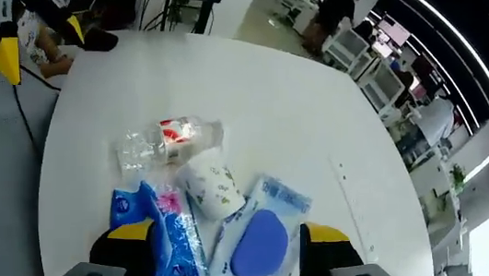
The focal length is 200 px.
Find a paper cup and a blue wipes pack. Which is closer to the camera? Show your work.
Paper cup: pixel (205, 177), depth ≈ 22.4 cm
Blue wipes pack: pixel (179, 257), depth ≈ 18.1 cm
Comparison: 18.1 < 22.4
Closer to the camera: blue wipes pack
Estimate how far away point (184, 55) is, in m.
0.446
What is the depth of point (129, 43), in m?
0.410
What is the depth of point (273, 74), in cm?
53.7
